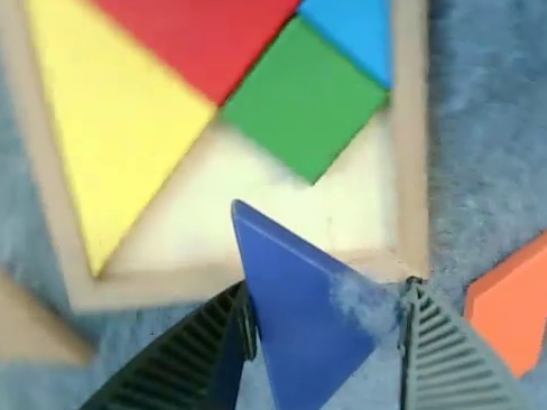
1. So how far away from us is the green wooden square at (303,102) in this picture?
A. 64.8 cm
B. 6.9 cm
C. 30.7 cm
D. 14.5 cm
D. 14.5 cm
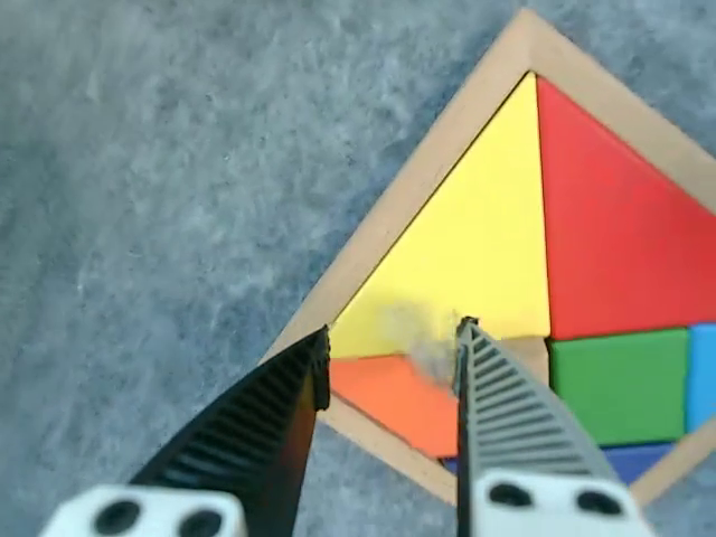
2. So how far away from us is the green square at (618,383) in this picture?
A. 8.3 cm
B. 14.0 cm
B. 14.0 cm
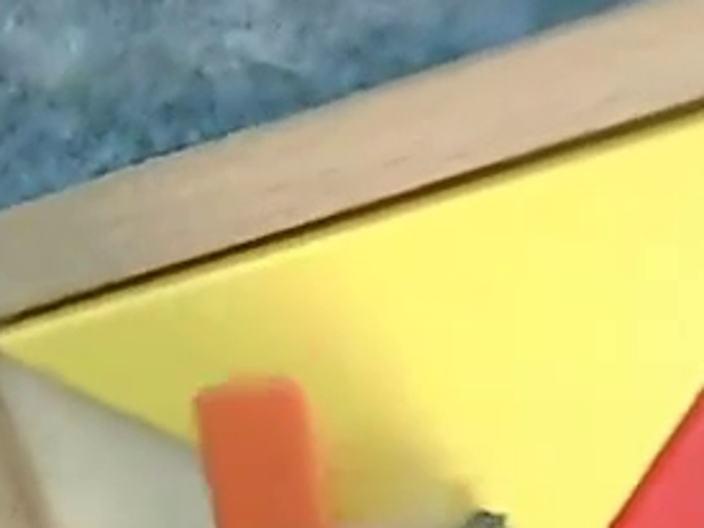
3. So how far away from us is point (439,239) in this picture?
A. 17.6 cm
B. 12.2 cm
B. 12.2 cm
